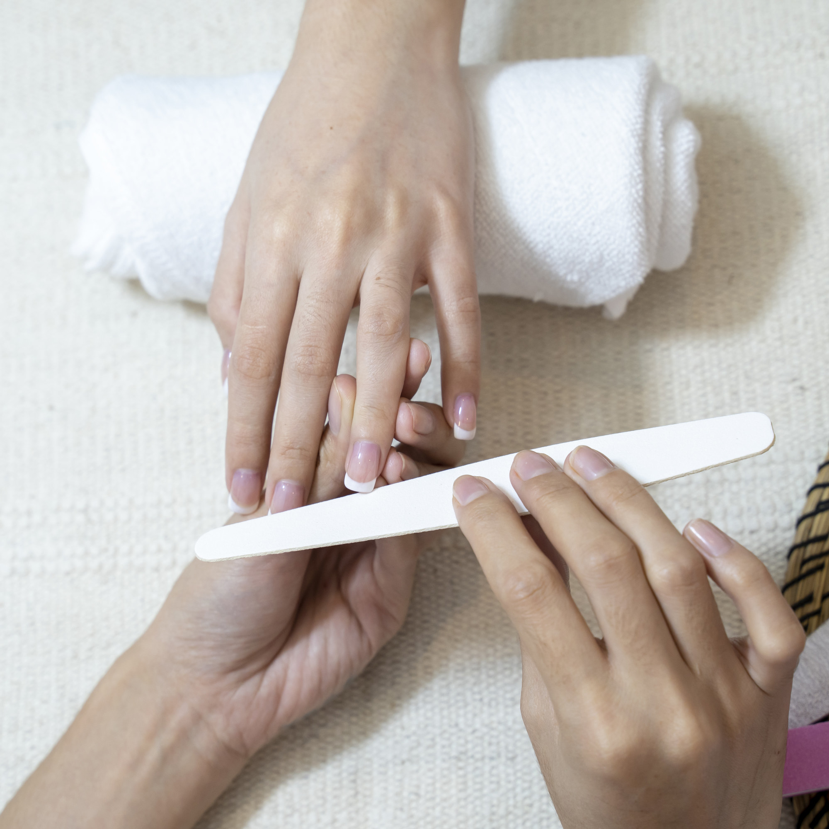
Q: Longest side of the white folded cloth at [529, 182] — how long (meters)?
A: 0.190
